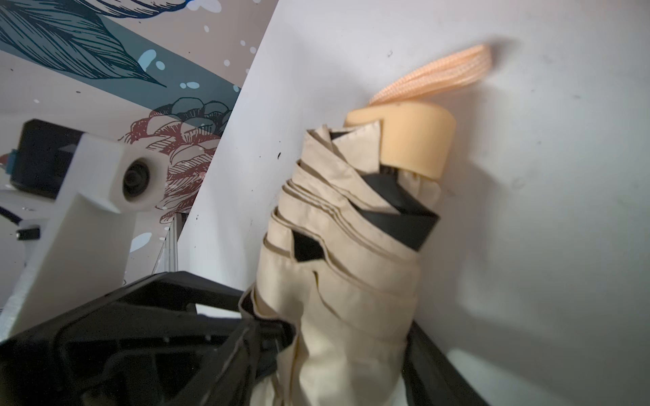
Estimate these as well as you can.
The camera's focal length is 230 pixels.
If I'm looking through this camera, how far away is pixel <363, 219>? No need to be exact. Write numbers in words.
seventy-eight millimetres
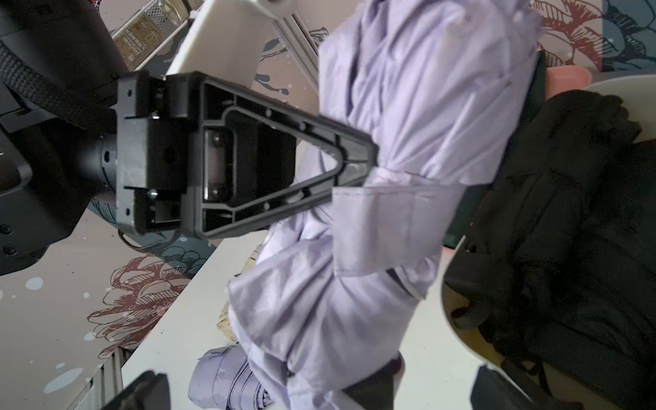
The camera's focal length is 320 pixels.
If I'm looking through this camera, how far away is pixel <114, 340>? No need to be exact. Write numbers in words.
six hundred fifty-four millimetres
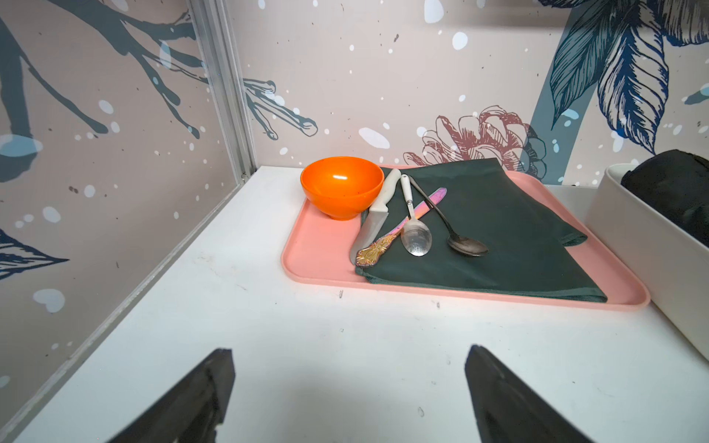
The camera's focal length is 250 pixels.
If I'm looking through this camera, how far away is pixel <247, 133>? No need to be exact. Write numbers in words.
four hundred ninety-nine millimetres
